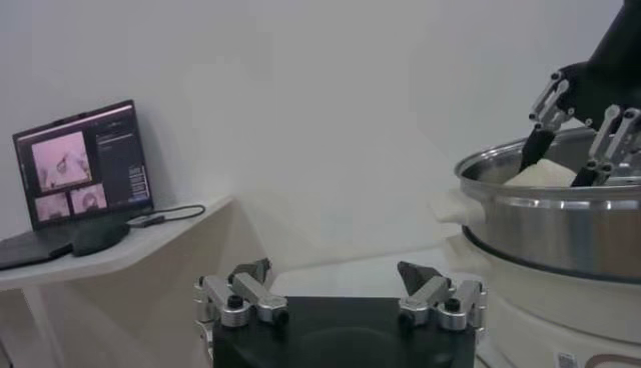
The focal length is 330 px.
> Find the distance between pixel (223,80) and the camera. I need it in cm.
70.5 cm.
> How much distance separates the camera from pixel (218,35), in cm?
68.8 cm.
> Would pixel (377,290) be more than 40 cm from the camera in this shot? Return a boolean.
True
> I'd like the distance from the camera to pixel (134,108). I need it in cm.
73.5 cm.
